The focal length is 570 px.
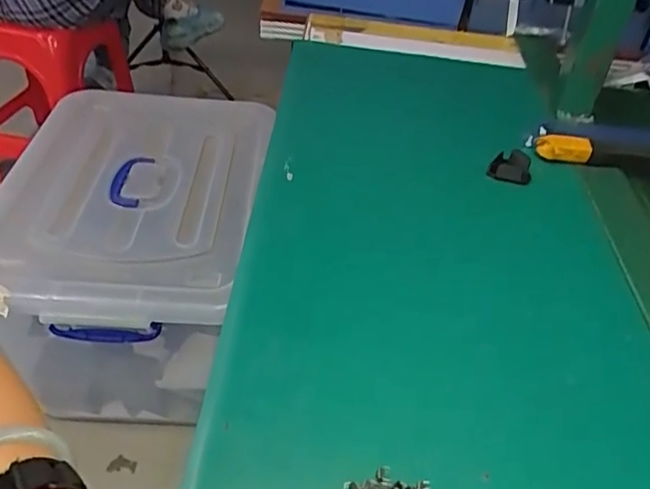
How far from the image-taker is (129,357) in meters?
1.13

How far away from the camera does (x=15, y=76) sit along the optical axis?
66.80 inches

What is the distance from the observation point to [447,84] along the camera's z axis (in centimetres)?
76.3

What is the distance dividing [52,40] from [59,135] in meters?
0.28

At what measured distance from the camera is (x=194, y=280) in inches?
34.74

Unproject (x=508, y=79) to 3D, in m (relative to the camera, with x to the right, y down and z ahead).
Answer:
(0.245, -0.220, 0.760)

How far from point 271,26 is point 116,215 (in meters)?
0.44

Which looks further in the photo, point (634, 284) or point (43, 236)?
point (43, 236)

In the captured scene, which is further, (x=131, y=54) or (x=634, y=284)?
(x=131, y=54)

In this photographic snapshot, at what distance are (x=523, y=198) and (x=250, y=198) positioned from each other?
874mm

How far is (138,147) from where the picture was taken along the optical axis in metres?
1.21

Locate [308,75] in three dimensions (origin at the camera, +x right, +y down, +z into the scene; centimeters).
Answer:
(-2.5, -24.8, 83.9)

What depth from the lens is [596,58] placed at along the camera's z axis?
580mm

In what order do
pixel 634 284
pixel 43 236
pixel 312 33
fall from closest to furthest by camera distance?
pixel 634 284, pixel 312 33, pixel 43 236

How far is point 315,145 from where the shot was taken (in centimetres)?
110.1

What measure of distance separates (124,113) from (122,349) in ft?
1.76

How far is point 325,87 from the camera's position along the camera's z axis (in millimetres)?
862

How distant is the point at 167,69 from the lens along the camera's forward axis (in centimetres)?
233.2

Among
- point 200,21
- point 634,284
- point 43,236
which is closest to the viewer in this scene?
point 634,284

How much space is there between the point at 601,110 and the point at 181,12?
1513 mm

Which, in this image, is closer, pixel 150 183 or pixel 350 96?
pixel 350 96

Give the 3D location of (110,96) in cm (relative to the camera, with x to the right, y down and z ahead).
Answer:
(-51.7, -35.6, 136.9)

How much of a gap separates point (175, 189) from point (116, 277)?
0.853 feet
